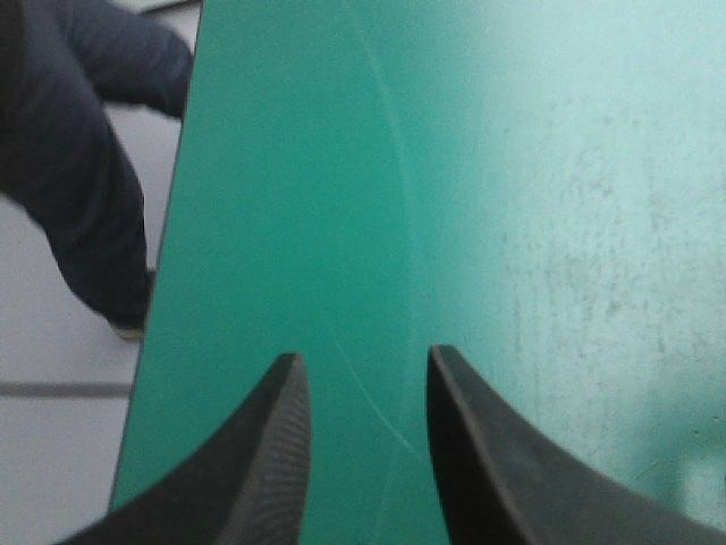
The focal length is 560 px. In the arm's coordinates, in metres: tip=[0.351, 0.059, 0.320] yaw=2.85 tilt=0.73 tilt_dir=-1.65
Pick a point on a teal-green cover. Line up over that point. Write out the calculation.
Teal-green cover: at (284, 170)
Where the gripper would land: (439, 426)
Offset right in the picture ≈ -0.109 m
Offset up in the picture ≈ 0.197 m
Picture right, in the arm's axes = (cos(yaw), sin(yaw)) = (cos(2.85), sin(2.85)) = (-0.958, 0.287)
Picture up, in the arm's axes = (-sin(yaw), cos(yaw)) = (-0.287, -0.958)
Move = offset right × picture right + offset up × picture up = -0.109 × (-0.958, 0.287) + 0.197 × (-0.287, -0.958) = (0.048, -0.220) m
New position = tip + move = (0.351, 0.059) + (0.048, -0.220) = (0.399, -0.161) m
Length of the move = √(0.048² + (-0.220)²) = 0.225 m
Lined up before the move (within 0.02 m)? 0.225 ≥ 0.02, so no
